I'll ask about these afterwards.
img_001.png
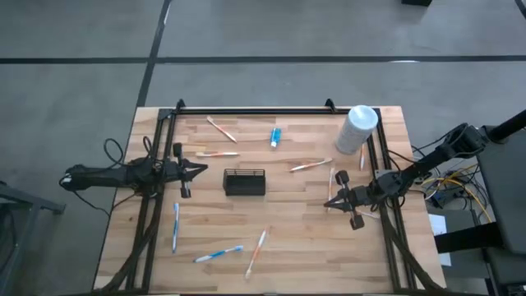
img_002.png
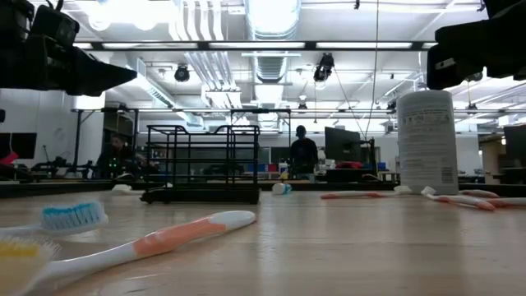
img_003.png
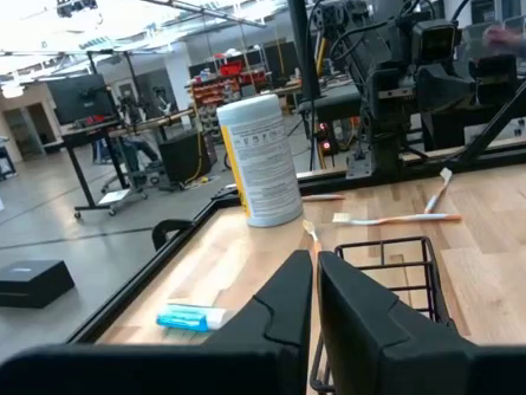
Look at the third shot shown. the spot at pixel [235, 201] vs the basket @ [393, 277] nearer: The basket @ [393, 277].
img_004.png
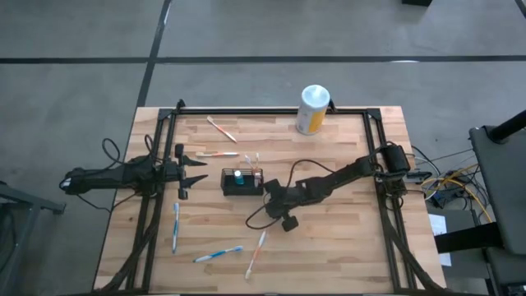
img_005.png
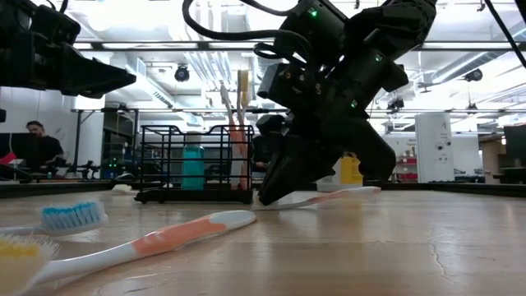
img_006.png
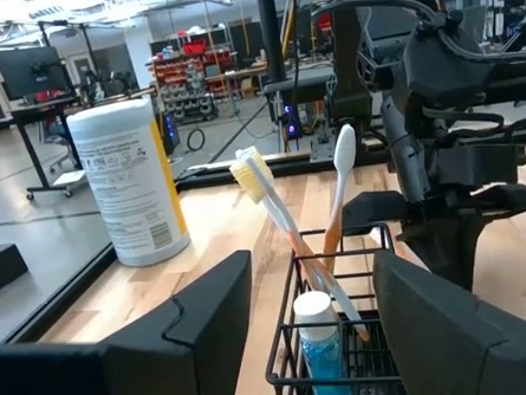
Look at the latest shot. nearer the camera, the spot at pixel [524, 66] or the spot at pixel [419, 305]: The spot at pixel [419, 305].
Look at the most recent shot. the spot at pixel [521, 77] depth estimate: 66 centimetres.
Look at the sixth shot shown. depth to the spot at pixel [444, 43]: 27 centimetres.
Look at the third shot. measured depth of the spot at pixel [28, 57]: 471 centimetres.
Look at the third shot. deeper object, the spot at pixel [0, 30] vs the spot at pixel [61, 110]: The spot at pixel [0, 30].
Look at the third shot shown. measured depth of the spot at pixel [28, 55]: 470 centimetres.
